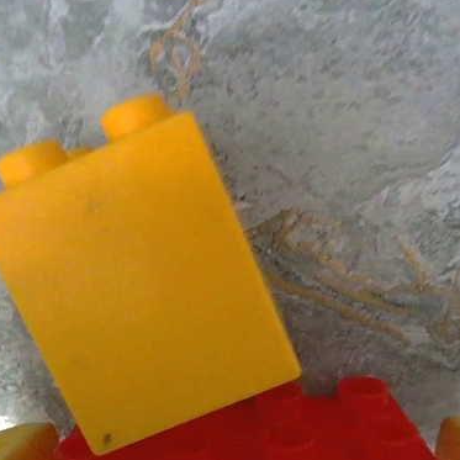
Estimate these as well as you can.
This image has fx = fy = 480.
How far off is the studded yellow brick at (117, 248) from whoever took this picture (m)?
around 0.062 meters
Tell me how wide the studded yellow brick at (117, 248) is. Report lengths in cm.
around 3.1 centimeters
